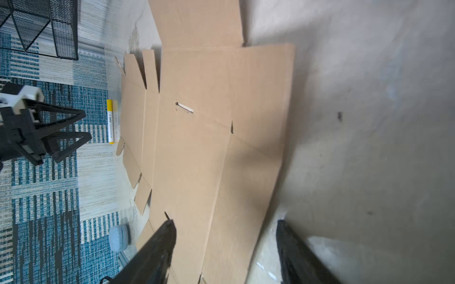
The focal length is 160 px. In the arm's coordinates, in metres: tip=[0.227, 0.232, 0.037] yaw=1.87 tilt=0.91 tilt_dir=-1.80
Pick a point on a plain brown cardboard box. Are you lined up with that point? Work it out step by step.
Plain brown cardboard box: pixel (206, 155)
Going straight down, the gripper lands at: (252, 216)
Error right in the image ~ -0.050 m
Error up in the image ~ 0.035 m
Image right, in the arm's axes = (cos(yaw), sin(yaw)) = (cos(1.87), sin(1.87)) = (-0.295, 0.956)
Image up, in the arm's axes = (-sin(yaw), cos(yaw)) = (-0.956, -0.295)
Move = error right * image right + error up * image up = -0.050 * (-0.295, 0.956) + 0.035 * (-0.956, -0.295) = (-0.019, -0.058) m
New position = tip + move = (0.227, 0.232) + (-0.019, -0.058) = (0.208, 0.174) m
Distance to move = sqrt((-0.019)**2 + (-0.058)**2) = 0.061 m
Lined up (within 0.02 m)? 0.061 >= 0.02, so no
